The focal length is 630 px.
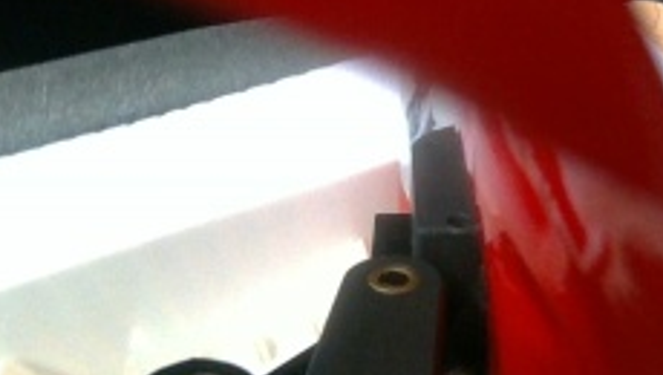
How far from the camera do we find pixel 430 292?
0.07m

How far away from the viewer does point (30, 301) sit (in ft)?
0.71

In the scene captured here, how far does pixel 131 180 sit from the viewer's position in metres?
0.36

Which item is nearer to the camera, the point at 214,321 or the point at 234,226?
the point at 234,226

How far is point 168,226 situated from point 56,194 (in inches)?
6.86

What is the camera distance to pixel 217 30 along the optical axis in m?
1.51

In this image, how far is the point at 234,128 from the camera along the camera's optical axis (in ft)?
1.22

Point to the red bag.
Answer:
(514, 96)

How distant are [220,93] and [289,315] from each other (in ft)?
3.79

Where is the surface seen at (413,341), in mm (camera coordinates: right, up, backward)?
(8, -15, -62)

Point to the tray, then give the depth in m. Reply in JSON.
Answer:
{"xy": [79, 284], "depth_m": 0.218}

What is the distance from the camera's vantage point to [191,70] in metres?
1.43

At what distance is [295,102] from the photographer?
37.7cm

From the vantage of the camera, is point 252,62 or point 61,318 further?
point 252,62

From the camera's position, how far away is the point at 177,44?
1.49 meters

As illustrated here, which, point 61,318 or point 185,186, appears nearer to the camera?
point 61,318

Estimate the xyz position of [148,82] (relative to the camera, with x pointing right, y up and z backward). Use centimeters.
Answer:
(-40.0, 23.5, -142.7)

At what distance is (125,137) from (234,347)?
0.542 feet

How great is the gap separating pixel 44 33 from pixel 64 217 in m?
0.98
